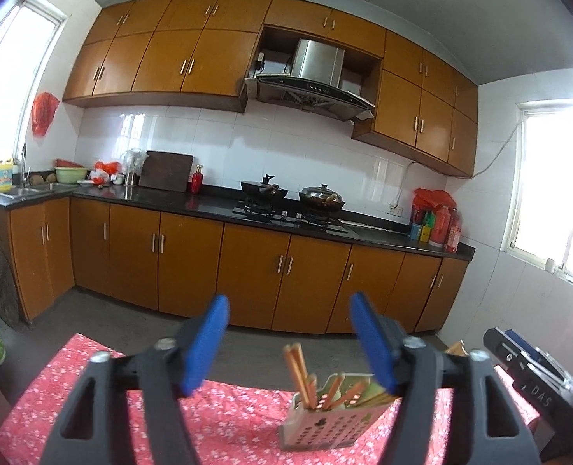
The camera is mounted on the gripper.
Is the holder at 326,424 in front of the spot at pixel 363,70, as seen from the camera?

yes

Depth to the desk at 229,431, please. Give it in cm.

27.8 centimeters

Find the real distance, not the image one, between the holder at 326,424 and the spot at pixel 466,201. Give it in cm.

224.7 centimeters

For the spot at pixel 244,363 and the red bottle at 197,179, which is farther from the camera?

the red bottle at 197,179

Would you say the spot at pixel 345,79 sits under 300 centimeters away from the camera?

yes

